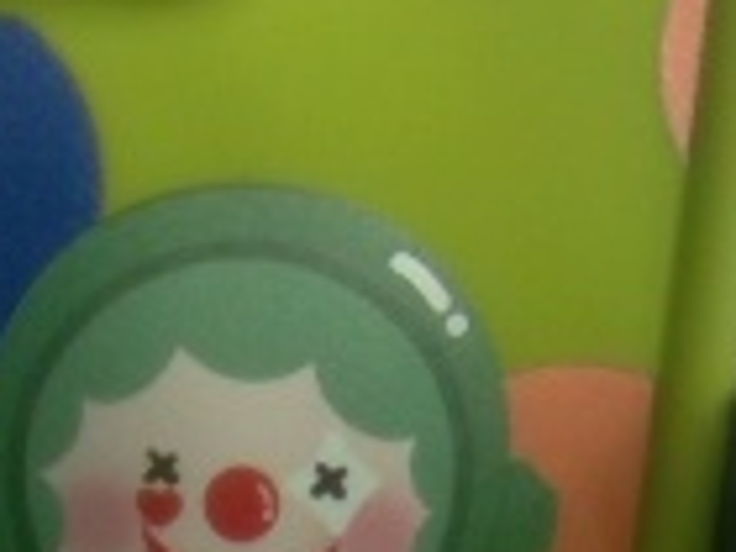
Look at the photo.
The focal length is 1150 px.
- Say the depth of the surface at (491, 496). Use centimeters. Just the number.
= 8.6
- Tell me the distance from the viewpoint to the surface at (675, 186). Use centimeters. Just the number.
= 8.7
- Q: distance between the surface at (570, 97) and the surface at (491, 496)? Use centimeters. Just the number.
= 2.9
